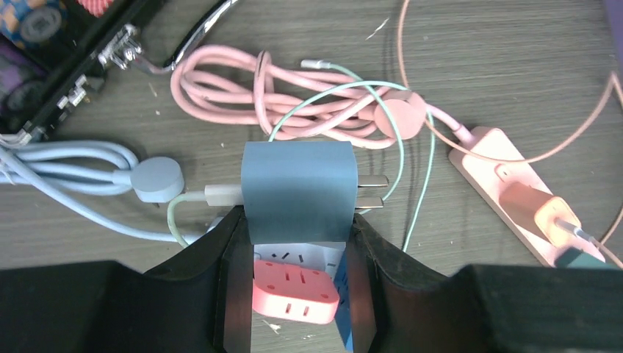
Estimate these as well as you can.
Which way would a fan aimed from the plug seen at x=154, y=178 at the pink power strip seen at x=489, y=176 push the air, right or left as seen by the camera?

Right

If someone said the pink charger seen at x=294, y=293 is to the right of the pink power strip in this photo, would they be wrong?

Yes

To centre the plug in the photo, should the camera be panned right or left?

Left

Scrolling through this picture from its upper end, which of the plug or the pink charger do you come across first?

The plug

